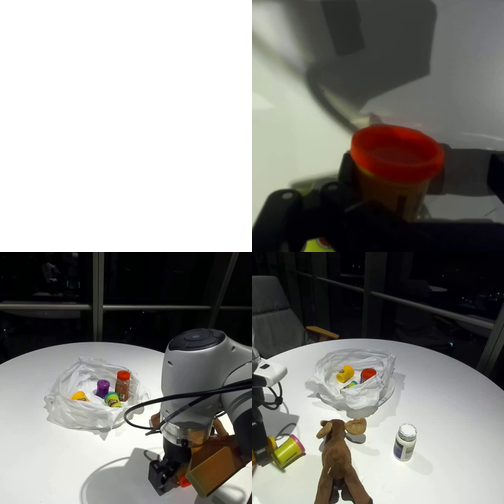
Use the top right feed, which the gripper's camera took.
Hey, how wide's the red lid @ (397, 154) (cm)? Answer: Somewhere near 5cm.
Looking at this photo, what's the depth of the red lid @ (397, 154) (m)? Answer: 0.15m, roughly.
